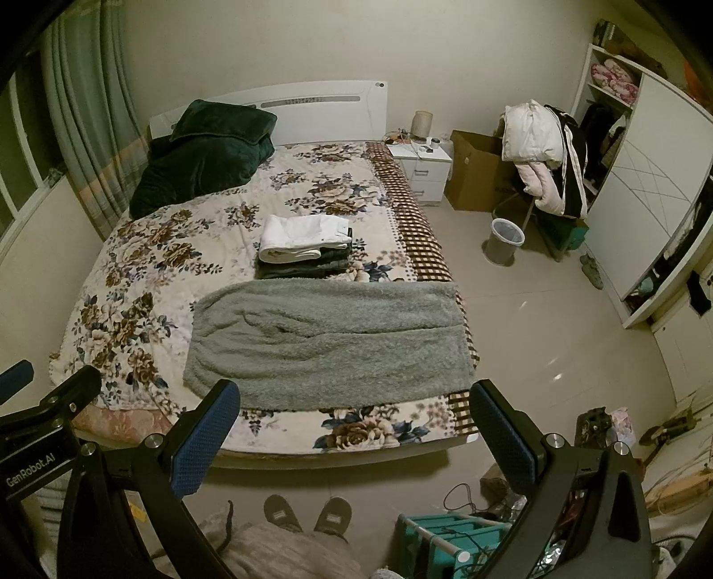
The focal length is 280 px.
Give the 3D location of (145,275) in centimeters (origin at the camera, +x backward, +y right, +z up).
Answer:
(-97.8, -98.1, 12.8)

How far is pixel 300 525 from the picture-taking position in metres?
0.869

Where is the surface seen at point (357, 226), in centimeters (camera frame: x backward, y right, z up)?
(-121.6, -0.4, 35.0)

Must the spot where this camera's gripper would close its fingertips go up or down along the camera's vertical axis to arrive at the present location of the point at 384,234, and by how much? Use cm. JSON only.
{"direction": "up", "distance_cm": 33.8}

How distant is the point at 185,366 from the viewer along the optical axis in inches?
30.67

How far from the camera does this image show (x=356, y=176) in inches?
59.57

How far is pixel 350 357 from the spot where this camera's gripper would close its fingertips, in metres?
0.723

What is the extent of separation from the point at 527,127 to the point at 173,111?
2.662 metres

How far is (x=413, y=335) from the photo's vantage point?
0.888m

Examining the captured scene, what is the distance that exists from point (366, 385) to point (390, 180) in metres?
1.211

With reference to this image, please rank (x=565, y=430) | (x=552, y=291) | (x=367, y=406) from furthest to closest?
(x=552, y=291)
(x=565, y=430)
(x=367, y=406)

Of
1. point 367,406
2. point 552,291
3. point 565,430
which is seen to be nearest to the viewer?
point 367,406

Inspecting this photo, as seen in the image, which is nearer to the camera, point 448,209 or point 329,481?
point 329,481

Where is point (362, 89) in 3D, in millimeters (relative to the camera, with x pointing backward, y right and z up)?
(-1579, 33, 1582)

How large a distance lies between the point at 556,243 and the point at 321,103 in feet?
7.753

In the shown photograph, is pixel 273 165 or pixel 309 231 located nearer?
pixel 309 231

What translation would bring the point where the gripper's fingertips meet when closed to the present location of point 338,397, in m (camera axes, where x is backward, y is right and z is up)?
(-0.659, -0.062, -0.247)

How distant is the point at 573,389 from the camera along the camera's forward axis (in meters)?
1.327

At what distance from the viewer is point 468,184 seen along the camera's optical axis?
6.694ft

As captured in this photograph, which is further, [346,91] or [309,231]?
[346,91]

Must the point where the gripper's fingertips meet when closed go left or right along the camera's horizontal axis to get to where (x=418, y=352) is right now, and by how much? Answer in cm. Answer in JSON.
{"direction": "right", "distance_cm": 19.2}

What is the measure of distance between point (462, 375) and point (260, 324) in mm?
693

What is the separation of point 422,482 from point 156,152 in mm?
2727

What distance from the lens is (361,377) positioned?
2.684 ft

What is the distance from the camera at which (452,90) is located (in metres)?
1.645

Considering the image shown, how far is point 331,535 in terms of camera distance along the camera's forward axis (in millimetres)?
848

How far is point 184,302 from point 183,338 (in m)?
0.165
